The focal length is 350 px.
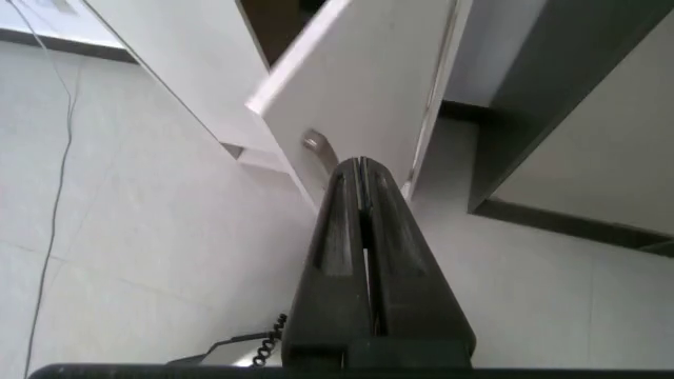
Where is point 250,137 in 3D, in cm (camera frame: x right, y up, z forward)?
(-23.7, 14.5, 97.4)

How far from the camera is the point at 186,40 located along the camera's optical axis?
0.605 m

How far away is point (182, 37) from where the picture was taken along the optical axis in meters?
0.599

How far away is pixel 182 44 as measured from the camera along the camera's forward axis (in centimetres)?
62.1

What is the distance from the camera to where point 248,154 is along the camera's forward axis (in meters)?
1.167

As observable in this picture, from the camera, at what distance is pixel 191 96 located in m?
0.822

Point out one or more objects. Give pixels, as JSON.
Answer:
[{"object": "door handle", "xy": [315, 147]}, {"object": "thin cable", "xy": [62, 168]}]

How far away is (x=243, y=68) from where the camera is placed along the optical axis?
2.084ft

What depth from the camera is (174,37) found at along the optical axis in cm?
60.6

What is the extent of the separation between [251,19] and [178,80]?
33.1 cm

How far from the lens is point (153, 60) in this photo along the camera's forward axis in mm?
709

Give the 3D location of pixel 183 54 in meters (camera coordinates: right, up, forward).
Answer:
(-0.286, 0.256, 0.651)
